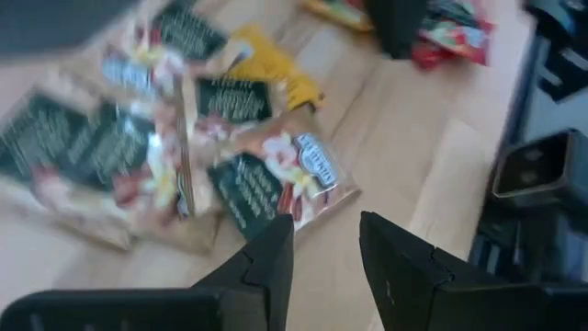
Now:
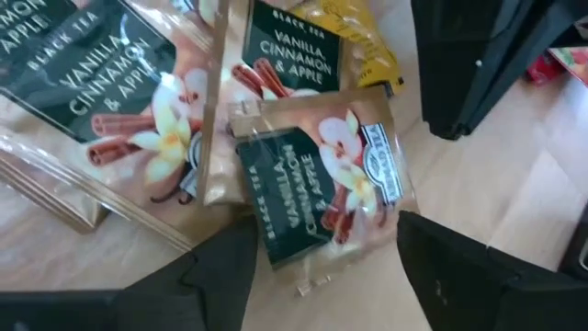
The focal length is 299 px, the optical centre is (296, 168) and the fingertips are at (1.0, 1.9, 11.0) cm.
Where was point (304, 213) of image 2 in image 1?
[264, 206]
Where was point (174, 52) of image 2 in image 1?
[153, 126]
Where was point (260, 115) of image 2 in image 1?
[218, 150]
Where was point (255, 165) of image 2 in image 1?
[221, 183]
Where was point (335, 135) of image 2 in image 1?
[275, 149]
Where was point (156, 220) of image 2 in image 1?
[168, 235]
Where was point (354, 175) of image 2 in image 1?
[294, 172]
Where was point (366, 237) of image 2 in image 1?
[315, 213]
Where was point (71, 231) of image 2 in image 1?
[114, 255]
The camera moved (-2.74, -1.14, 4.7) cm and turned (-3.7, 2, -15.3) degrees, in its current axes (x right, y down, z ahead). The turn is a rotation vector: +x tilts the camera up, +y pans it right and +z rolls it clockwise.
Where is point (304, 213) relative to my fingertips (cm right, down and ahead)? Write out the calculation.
Match in image 1: (264, 206)
Lens distortion: small
With the camera's turn undone = (264, 206) rotated by (3.7, -2, 15.3) degrees = (247, 176)
Parallax in x = 247 - 304 = -57 px
Pixels from centre = 247 - 296 = -49 px
Depth = (focal length * move right - pixels from centre * move ahead) / parallax = (299 * (-2.74) - (-49) * 4.7) / (-57) = (-819.26 - (-230.3)) / (-57) = -588.96 / (-57) = 10.3 cm
Right of the camera = (x - centre x) * depth / focal length = (304 - 296) * 10.3 / 299 = 0.3 cm
Down from the camera = (y - centre y) * depth / focal length = (213 - 168) * 10.3 / 299 = 1.6 cm
From the fingertips = (right, down, depth) - fingertips = (0.3, 1.6, 10.3) - (1.0, 1.9, 11.0) = (-0.7, -0.3, -0.7) cm
Between the fingers? yes
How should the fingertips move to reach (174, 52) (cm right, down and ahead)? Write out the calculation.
Match in image 1: (153, 126)
Lens distortion: small
With the camera's turn undone = (153, 126) rotated by (3.7, -2, 15.3) degrees = (157, 66)
Parallax in x = 157 - 174 = -17 px
Pixels from centre = 157 - 296 = -139 px
Depth = (focal length * move right - pixels from centre * move ahead) / parallax = (299 * (-2.74) - (-139) * 4.7) / (-17) = (-819.26 - (-653.3)) / (-17) = -165.96 / (-17) = 9.8 cm
Right of the camera = (x - centre x) * depth / focal length = (174 - 296) * 9.8 / 299 = -4.0 cm
Down from the camera = (y - centre y) * depth / focal length = (52 - 168) * 9.8 / 299 = -3.8 cm
From the fingertips = (right, down, depth) - fingertips = (-4.0, -3.8, 9.8) - (1.0, 1.9, 11.0) = (-5.0, -5.7, -1.2) cm
Between the fingers? no
